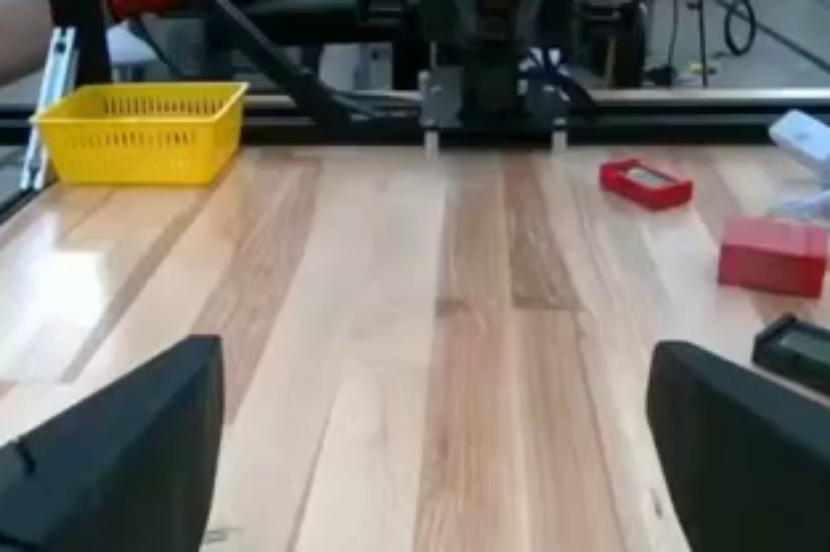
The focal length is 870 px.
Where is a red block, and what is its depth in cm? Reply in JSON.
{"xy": [772, 253], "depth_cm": 48.1}
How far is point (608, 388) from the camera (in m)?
0.409
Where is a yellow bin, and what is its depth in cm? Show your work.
Pixel: (125, 131)
Edges: (41, 134), (237, 134)
Size in the image = 237 - 41 = 196 px
Actual size ≈ 15.2 cm
Distance = focal length · actual size / size in the image = 870 · 15.2 / 196 = 67.5 cm
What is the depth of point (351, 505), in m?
0.341
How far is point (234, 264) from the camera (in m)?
0.547
